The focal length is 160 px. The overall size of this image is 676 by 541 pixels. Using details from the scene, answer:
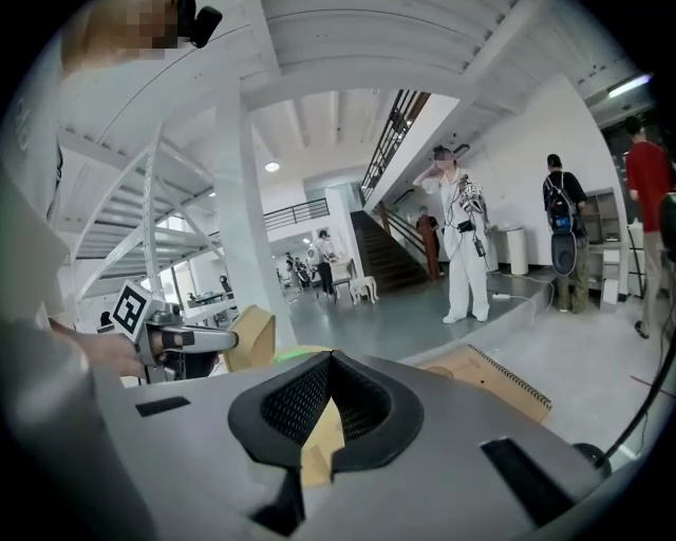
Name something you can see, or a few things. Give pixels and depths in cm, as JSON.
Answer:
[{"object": "container", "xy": [248, 337], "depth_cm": 22.0}]

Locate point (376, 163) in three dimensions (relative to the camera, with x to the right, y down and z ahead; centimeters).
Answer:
(120.9, -330.3, 433.6)

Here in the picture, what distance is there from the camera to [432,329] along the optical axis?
4.430ft

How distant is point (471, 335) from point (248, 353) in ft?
5.233

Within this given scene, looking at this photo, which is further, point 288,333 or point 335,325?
point 335,325

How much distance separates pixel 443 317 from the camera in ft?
4.897

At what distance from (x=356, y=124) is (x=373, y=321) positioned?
6730 mm

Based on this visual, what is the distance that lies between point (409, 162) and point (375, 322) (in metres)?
3.041

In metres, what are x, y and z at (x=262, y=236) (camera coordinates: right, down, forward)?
(-0.497, -0.226, 0.995)

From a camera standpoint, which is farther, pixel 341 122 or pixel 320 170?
pixel 320 170

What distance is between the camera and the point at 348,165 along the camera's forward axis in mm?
6010

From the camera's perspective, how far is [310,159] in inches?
226.55

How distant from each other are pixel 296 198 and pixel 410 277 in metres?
5.187

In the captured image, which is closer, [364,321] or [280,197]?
[364,321]

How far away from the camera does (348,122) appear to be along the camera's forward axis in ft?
14.910

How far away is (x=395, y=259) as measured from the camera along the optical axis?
369.5 centimetres

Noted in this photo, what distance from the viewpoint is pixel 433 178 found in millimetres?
1332

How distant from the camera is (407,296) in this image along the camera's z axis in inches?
97.37
